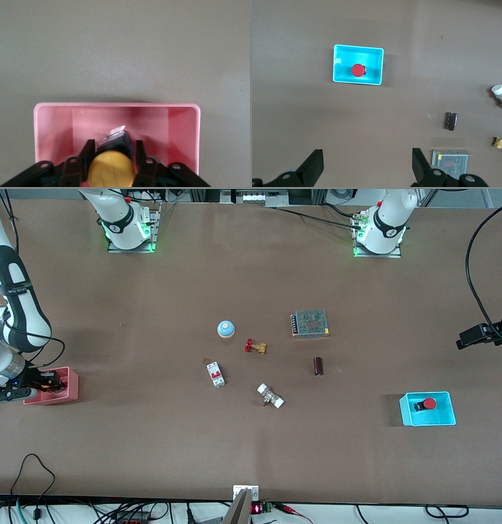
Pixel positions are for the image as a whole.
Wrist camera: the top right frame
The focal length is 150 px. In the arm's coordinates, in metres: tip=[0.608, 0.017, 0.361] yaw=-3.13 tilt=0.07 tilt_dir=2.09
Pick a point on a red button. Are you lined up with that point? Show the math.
Red button: at (357, 70)
Where the gripper would land: (371, 97)
Error right in the picture: about -0.037 m
Error up in the picture: about 0.092 m
Picture right, in the arm's axes = (cos(yaw), sin(yaw)) = (cos(-3.13), sin(-3.13)) = (-1.000, -0.012)
Picture up, in the arm's axes = (-sin(yaw), cos(yaw)) = (0.012, -1.000)
Move = error right * picture right + error up * picture up = -0.037 * (-1.000, -0.012) + 0.092 * (0.012, -1.000) = (0.038, -0.092) m
Goal = tip + move = (0.608, 0.017) + (0.038, -0.092) = (0.646, -0.075) m
Distance to move = sqrt(0.038^2 + (-0.092)^2) = 0.100 m
Lined up (within 0.02 m)? 0.100 >= 0.02, so no
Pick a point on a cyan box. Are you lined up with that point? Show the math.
Cyan box: at (338, 58)
Where the gripper would land: (371, 97)
Error right in the picture: about -0.100 m
Error up in the picture: about 0.133 m
Picture right, in the arm's axes = (cos(yaw), sin(yaw)) = (cos(-3.13), sin(-3.13)) = (-1.000, -0.012)
Picture up, in the arm's axes = (-sin(yaw), cos(yaw)) = (0.012, -1.000)
Move = error right * picture right + error up * picture up = -0.100 * (-1.000, -0.012) + 0.133 * (0.012, -1.000) = (0.102, -0.132) m
Goal = tip + move = (0.608, 0.017) + (0.102, -0.132) = (0.710, -0.115) m
Distance to move = sqrt(0.102^2 + (-0.132)^2) = 0.167 m
Lined up (within 0.02 m)? 0.167 >= 0.02, so no
